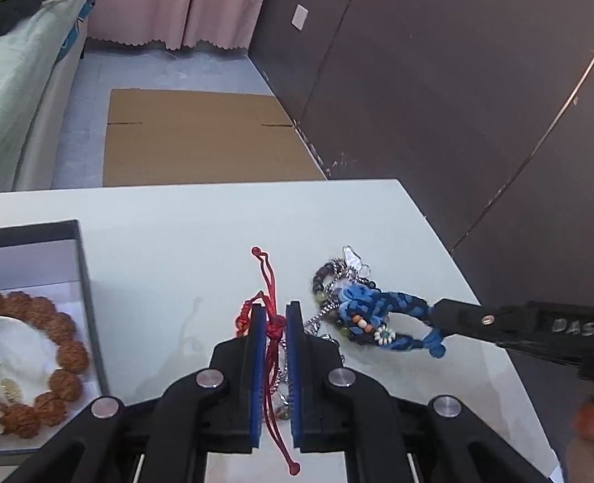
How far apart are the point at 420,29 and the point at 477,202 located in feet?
1.448

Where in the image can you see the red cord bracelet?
(273, 321)

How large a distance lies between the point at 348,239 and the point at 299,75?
1084 mm

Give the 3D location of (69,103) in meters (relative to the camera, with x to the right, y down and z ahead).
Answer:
(-0.800, -0.483, 0.943)

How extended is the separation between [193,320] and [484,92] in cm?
68.7

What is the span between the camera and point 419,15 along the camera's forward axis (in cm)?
67.7

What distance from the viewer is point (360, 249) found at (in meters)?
0.298

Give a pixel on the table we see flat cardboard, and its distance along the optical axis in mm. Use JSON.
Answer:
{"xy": [198, 137], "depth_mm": 1039}

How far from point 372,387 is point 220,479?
0.446ft

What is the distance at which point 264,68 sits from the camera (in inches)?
56.13

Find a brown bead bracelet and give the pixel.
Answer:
(17,358)

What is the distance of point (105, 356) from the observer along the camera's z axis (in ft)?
0.558

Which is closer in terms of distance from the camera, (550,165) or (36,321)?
(36,321)

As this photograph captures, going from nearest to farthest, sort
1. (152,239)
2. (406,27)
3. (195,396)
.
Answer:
(195,396)
(152,239)
(406,27)

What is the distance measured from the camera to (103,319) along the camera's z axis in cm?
18.4

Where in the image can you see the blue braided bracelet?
[382,310]

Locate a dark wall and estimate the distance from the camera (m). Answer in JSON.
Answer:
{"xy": [472, 37], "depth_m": 0.571}

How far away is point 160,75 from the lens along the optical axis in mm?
1223

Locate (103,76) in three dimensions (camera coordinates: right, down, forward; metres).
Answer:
(-0.777, -0.662, 1.104)

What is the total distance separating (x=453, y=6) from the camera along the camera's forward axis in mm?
586

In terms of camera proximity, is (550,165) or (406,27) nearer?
(550,165)

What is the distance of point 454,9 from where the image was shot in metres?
0.585

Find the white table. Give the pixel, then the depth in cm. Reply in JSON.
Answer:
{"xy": [176, 232], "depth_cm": 24.4}
